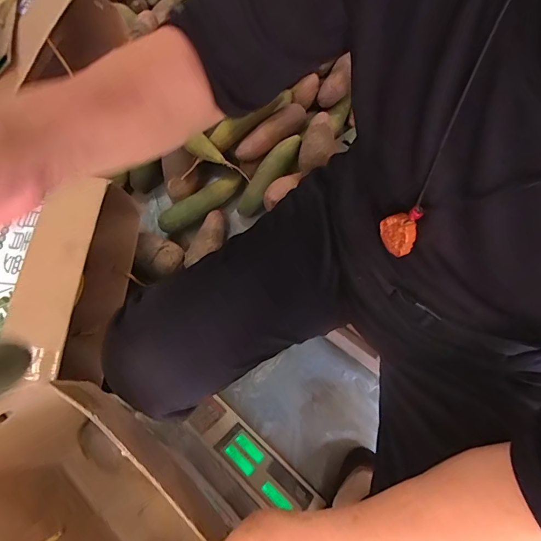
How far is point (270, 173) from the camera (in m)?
0.780
